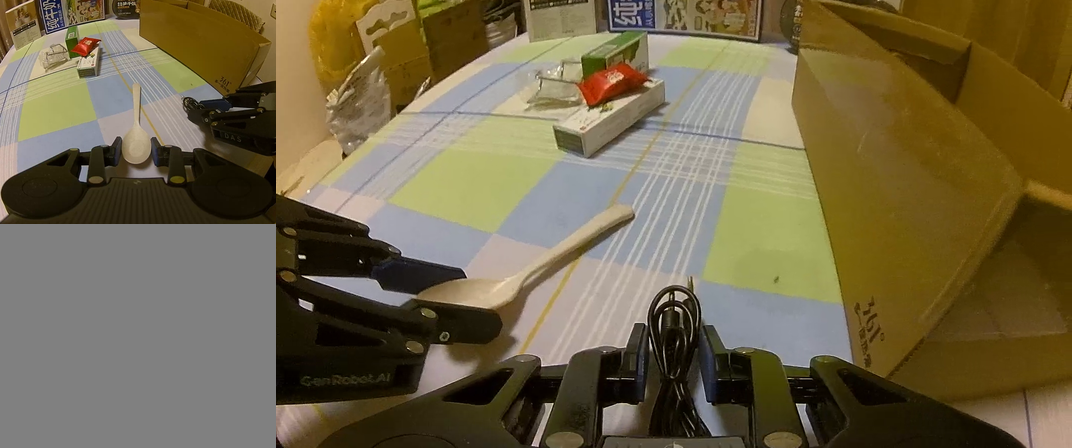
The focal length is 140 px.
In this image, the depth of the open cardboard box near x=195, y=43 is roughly 236 mm.
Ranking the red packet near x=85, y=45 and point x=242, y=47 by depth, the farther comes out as the red packet near x=85, y=45.
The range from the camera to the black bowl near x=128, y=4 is 458 mm.
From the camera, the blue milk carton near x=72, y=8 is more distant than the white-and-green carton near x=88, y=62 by 146 mm.
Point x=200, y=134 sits 185 mm from the camera.
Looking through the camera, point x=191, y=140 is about 180 mm away.
